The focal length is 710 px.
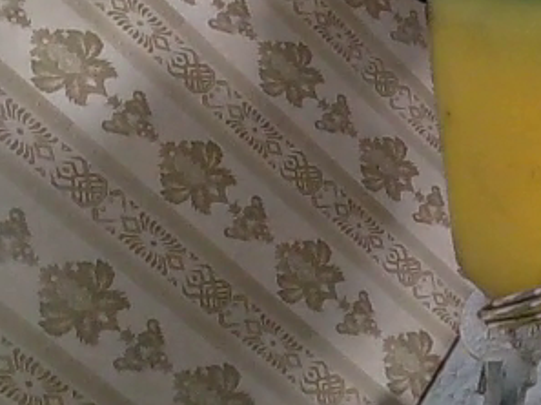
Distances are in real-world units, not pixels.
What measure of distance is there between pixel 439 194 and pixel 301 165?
155 mm

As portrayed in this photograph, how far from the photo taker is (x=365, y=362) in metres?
0.658

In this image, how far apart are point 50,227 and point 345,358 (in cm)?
27.7

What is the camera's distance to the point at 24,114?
60.7cm

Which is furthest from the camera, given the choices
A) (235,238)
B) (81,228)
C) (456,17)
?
(235,238)

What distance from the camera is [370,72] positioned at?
72.9 cm

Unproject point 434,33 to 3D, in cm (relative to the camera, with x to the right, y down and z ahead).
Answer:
(2.0, -2.1, 8.6)

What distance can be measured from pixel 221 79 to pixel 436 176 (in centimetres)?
24.0

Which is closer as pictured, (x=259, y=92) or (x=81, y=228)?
(x=81, y=228)

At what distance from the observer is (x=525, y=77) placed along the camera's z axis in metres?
0.074

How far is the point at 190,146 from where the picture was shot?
0.649 metres

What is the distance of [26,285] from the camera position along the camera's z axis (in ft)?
1.903

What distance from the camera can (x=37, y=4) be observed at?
629mm

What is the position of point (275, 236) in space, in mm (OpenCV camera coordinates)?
(6, 31, 657)

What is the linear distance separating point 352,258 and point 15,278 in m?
0.290

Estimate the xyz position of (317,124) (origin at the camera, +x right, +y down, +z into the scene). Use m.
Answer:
(0.047, -0.076, 0.696)

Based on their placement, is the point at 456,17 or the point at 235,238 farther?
the point at 235,238

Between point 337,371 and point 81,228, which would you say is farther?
point 337,371

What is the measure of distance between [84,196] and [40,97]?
0.088m

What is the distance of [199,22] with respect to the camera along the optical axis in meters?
0.677

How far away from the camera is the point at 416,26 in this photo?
2.502 feet

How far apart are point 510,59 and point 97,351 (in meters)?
0.552

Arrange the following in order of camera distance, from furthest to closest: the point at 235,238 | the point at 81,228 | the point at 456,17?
the point at 235,238 > the point at 81,228 > the point at 456,17
